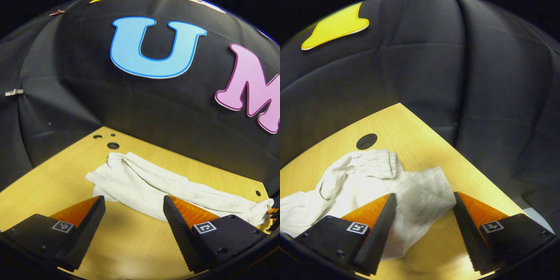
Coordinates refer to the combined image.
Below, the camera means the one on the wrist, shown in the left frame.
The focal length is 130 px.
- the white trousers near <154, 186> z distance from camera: 373 millimeters
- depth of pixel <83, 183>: 327 millimeters
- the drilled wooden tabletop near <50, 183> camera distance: 281 millimeters
